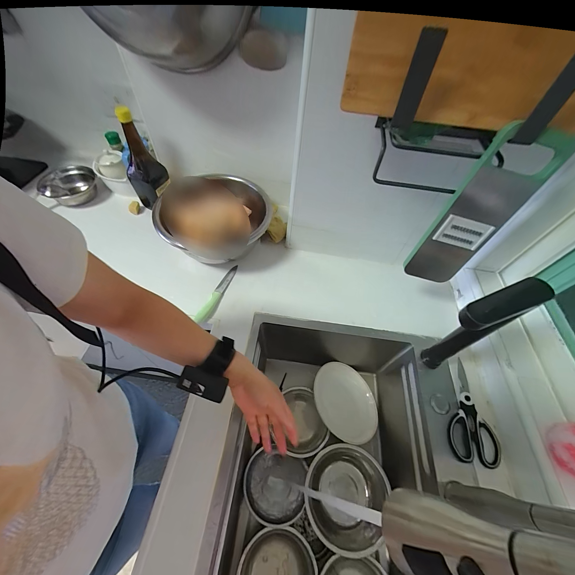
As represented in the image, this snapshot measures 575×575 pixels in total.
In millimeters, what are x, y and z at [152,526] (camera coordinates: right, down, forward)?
(-223, 396, 412)

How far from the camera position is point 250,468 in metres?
0.584

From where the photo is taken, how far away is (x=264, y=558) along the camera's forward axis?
0.515m

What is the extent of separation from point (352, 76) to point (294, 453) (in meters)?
0.728

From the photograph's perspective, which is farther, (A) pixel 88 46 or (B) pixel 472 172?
(A) pixel 88 46

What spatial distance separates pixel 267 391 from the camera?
15.12 inches

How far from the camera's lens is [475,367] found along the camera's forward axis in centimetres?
55.0

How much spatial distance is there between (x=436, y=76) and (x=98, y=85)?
82.2cm

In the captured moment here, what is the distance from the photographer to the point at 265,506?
55.0 centimetres

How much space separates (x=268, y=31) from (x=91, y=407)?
707 mm

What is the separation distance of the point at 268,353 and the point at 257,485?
1.009 ft

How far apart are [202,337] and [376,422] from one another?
49.4 cm

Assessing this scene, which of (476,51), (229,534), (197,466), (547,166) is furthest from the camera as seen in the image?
(229,534)

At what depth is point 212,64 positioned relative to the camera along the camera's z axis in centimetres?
48.7

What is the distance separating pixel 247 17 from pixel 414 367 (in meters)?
0.821

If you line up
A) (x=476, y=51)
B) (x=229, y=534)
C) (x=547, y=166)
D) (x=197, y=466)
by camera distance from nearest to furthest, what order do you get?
(x=476, y=51) → (x=547, y=166) → (x=197, y=466) → (x=229, y=534)

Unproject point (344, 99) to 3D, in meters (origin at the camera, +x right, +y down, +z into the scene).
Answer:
(0.084, -0.277, 0.366)

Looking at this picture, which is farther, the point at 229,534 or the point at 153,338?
the point at 229,534

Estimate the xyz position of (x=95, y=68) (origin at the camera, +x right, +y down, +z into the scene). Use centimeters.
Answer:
(-48.5, -55.1, 62.6)

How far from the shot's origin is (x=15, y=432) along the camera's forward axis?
0.156 metres

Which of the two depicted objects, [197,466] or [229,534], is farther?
[229,534]

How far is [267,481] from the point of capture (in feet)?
1.899

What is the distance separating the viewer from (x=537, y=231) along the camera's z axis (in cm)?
53.3
